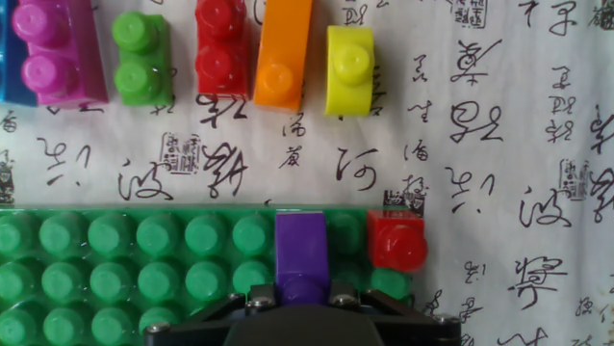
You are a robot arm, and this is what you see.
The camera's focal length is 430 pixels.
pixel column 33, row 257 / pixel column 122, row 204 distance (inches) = 2.6
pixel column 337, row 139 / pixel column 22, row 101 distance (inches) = 8.7
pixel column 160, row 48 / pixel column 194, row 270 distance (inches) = 6.1
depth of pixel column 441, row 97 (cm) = 33.0
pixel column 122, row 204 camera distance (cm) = 31.8
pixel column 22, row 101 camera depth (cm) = 30.0
